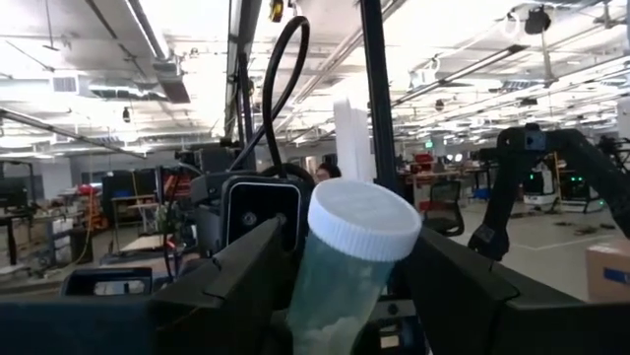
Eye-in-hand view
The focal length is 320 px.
[request] From fingertips to the bottle, what's the distance (centimetres)? Number only.
[reply] 3.5
